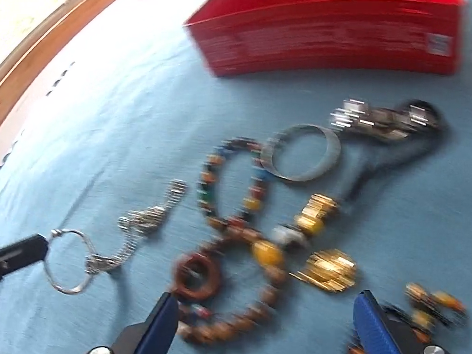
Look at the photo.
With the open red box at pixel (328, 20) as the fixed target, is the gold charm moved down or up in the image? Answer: up
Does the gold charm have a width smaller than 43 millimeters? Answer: yes
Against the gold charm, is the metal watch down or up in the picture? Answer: up
